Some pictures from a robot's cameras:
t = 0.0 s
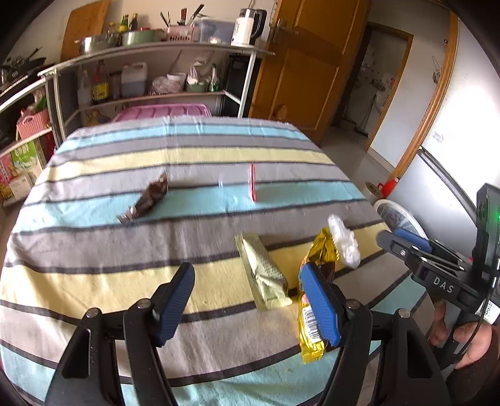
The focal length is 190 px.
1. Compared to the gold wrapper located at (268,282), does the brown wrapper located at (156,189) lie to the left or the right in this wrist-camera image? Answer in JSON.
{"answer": "left"}
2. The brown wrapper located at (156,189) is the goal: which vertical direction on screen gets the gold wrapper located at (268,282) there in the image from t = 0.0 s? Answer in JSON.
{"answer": "up"}
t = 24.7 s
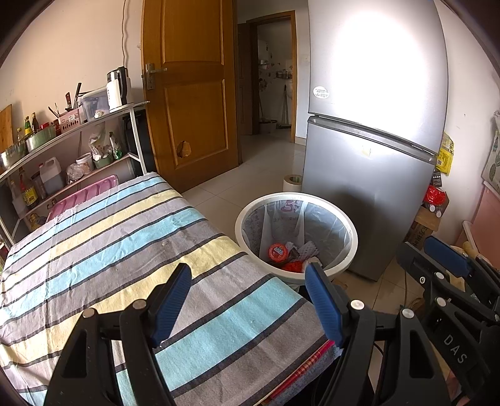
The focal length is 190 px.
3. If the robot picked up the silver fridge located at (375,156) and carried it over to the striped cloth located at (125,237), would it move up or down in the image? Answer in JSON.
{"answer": "down"}
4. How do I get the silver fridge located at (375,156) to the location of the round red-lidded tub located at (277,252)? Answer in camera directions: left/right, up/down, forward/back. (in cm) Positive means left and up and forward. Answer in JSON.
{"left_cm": 33.6, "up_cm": -27.7, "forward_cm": -3.8}
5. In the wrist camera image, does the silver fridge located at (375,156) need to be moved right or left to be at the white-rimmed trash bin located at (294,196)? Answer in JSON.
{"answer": "left"}
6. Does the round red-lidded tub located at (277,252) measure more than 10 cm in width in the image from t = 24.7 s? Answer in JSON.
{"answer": false}
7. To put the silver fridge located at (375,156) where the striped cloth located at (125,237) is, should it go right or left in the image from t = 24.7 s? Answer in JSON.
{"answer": "left"}
